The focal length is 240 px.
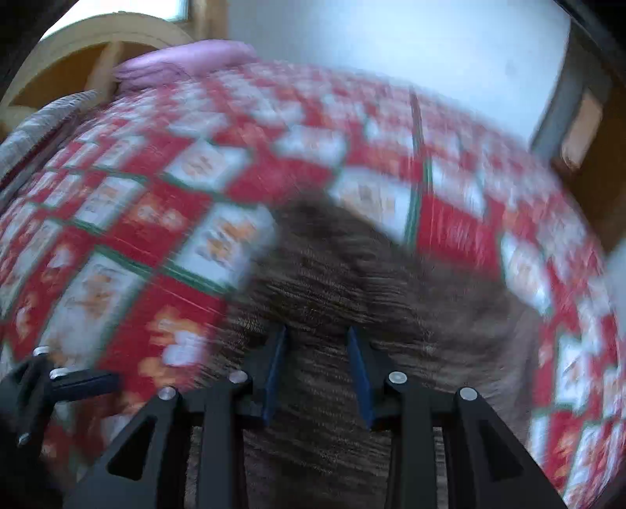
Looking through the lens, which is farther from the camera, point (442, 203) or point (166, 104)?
point (166, 104)

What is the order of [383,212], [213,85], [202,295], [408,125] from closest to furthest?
[202,295] → [383,212] → [408,125] → [213,85]

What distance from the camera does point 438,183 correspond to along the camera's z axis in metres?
0.244

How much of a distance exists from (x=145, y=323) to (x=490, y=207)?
1.227 ft

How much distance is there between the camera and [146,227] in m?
0.183

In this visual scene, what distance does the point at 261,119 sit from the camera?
32.2 centimetres

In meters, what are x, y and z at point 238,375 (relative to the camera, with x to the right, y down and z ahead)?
(-0.027, 0.037, 0.075)

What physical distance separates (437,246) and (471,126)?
0.663 m

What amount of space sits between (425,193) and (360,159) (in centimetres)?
9.0

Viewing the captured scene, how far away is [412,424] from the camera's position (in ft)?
0.171

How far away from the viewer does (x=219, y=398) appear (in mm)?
63

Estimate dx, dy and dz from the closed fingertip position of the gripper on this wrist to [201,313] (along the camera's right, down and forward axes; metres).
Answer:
(-0.076, -0.008, 0.016)

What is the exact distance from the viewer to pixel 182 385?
0.116 metres

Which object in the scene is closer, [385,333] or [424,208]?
[385,333]

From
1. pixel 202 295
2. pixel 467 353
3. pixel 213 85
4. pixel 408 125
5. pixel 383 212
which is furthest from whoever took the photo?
pixel 213 85

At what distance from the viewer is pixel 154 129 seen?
0.296 metres

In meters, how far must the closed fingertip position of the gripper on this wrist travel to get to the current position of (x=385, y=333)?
0.038

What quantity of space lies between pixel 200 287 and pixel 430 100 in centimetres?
94.3

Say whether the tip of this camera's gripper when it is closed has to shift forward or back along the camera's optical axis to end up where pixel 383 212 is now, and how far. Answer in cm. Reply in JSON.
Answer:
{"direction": "forward", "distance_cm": 7.5}

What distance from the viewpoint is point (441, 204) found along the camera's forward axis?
219 millimetres

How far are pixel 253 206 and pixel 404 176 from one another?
169mm

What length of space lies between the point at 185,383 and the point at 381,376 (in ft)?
0.373

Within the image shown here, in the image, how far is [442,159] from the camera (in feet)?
0.961

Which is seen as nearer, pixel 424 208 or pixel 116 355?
pixel 116 355

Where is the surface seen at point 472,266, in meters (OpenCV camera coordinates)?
(0.137, -0.003, 0.177)

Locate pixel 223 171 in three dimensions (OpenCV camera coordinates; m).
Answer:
(-0.100, -0.107, 0.234)

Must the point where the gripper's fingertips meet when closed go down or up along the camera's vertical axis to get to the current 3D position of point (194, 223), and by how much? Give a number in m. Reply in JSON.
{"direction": "up", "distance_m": 0.077}
